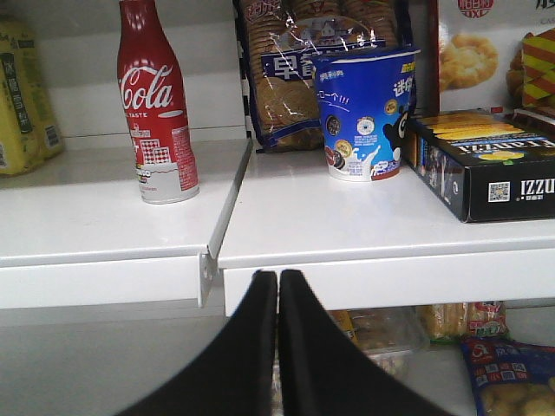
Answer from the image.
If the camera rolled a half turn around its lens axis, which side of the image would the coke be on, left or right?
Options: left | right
right
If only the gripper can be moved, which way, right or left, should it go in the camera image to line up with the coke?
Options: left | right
left
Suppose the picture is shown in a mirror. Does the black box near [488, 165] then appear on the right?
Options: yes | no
no
